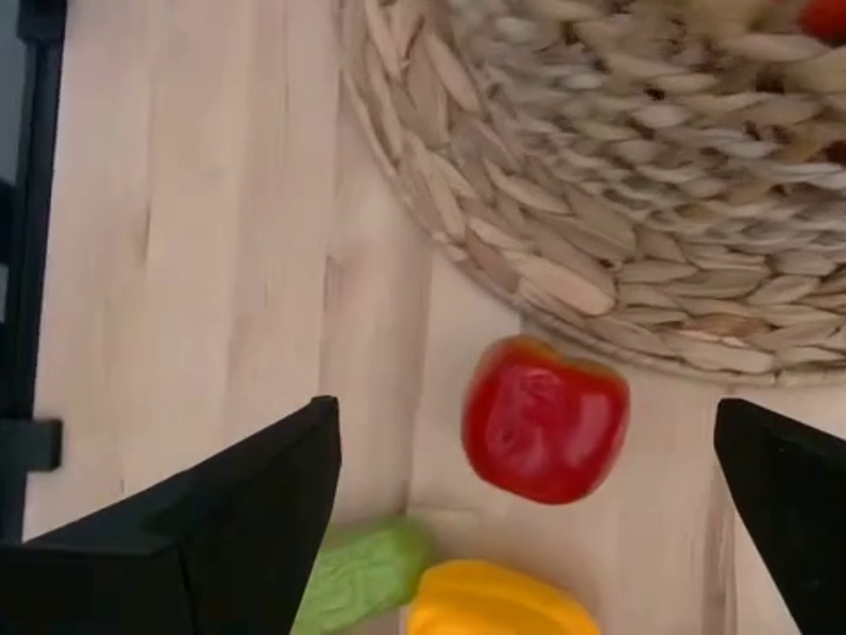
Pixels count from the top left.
Fingertips to the small red pepper at x=543, y=422: how far (centimeters)? Reply in plain English.
The gap between the jaw tips and the small red pepper at x=543, y=422 is about 9.4 cm.
